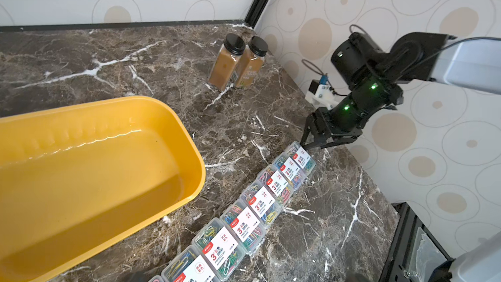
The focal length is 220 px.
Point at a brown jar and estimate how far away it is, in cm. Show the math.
Pixel: (232, 49)
Edges: (214, 85), (238, 36)
Span in the image = sqrt((238 - 214)**2 + (85 - 36)**2) = 55 px
Physical span ~ 10.6 cm
Depth = focal length * physical span / span in the image = 220 * 10.6 / 55 = 42.4 cm
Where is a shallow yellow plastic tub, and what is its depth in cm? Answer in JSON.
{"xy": [46, 184], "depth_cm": 27.2}
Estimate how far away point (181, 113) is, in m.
0.425
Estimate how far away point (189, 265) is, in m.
0.287
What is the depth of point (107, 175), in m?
0.311
